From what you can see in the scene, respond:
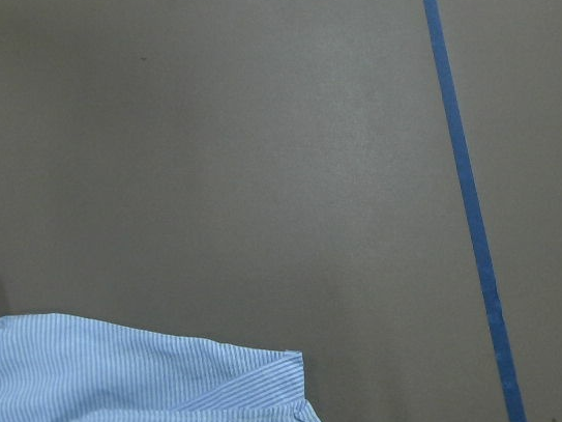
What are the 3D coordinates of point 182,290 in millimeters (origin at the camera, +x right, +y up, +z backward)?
(-60, -49, -294)

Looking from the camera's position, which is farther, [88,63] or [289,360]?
[88,63]

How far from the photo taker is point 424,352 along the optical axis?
281 millimetres

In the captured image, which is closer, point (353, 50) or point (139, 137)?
point (139, 137)

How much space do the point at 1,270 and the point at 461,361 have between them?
0.28 meters

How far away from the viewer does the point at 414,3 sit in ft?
1.19

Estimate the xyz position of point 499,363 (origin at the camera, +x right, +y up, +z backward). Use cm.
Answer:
(12.9, -9.0, -27.8)

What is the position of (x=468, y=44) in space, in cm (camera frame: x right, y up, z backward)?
(13.8, 12.3, -35.0)

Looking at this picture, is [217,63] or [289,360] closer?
[289,360]

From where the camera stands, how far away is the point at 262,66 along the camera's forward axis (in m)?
0.35

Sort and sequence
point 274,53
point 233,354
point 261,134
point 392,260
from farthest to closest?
point 274,53 > point 261,134 > point 392,260 > point 233,354

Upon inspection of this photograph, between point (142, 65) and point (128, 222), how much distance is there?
11.8 cm

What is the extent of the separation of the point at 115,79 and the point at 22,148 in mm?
78

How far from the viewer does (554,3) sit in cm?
36.1

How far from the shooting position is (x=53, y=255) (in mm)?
303

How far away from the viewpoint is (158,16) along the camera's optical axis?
361 mm

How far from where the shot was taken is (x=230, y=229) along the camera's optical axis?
306mm

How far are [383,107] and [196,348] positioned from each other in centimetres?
20.2

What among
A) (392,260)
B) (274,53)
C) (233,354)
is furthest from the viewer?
(274,53)

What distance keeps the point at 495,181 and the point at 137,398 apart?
0.26 meters

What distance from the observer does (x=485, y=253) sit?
299 millimetres

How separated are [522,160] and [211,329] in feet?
0.76

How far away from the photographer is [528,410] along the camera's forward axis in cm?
27.0
